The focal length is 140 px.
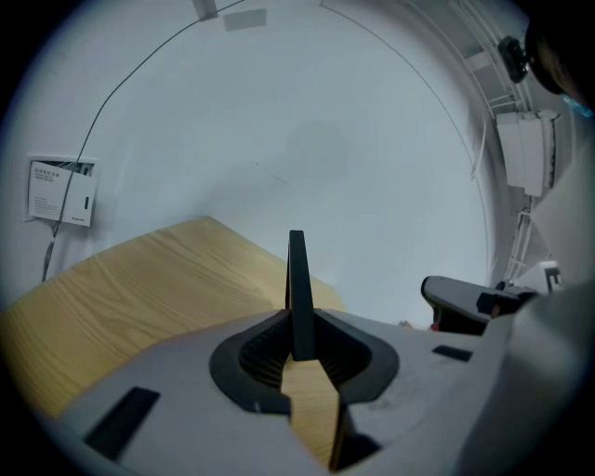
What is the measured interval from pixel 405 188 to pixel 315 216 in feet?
1.514

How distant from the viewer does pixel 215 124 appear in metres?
0.362

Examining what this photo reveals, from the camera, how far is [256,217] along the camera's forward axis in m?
0.472

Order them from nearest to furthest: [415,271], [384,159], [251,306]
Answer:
1. [251,306]
2. [384,159]
3. [415,271]

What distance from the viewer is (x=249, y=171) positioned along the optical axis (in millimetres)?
429

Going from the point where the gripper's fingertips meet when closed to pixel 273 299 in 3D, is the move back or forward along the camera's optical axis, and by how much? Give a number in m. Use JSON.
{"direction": "forward", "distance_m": 0.175}

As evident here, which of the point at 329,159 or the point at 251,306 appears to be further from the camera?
the point at 329,159

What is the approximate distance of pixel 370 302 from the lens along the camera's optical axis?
67.6cm

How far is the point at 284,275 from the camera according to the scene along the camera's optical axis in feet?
1.368

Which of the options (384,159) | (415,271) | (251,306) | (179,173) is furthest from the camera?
(415,271)

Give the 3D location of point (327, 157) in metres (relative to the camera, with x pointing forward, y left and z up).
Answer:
(0.457, -0.103, 0.287)

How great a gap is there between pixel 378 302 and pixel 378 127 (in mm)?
872

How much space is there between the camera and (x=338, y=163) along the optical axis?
46.8 cm

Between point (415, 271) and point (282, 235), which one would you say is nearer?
point (282, 235)

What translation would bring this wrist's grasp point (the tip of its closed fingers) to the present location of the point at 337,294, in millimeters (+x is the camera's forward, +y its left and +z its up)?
(436, -154, -182)

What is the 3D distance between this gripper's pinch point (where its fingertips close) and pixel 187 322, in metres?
0.155

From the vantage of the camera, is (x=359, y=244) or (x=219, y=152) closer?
(x=219, y=152)

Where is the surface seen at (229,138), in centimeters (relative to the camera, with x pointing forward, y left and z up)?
(38.6, 23.5, 33.7)

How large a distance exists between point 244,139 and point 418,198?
81.5 centimetres

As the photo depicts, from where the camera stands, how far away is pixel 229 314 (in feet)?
0.603

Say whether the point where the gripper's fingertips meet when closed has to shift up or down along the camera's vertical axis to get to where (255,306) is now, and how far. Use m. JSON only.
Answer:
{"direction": "down", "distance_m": 0.073}

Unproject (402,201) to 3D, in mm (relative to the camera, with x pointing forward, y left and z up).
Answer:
(552, -476, 168)

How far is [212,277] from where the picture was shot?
0.747ft

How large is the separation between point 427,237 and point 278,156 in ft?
2.872

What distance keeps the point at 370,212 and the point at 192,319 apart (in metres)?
0.623

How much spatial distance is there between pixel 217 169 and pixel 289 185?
25.6cm

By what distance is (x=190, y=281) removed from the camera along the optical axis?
0.608ft
